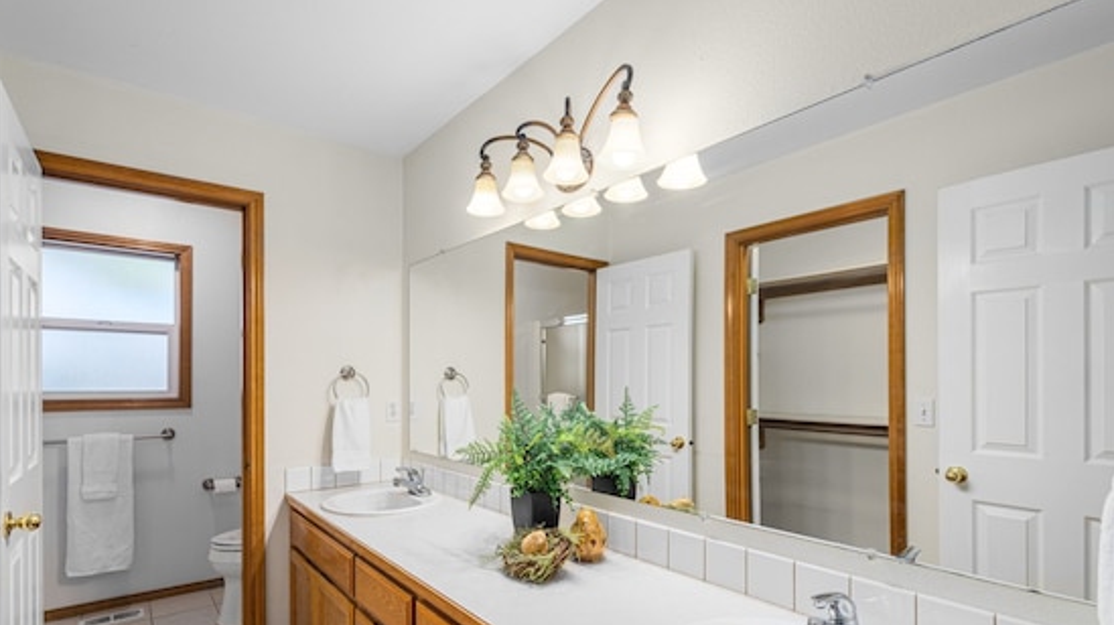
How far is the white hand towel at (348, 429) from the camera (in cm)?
255.5
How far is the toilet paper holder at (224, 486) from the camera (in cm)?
333.4
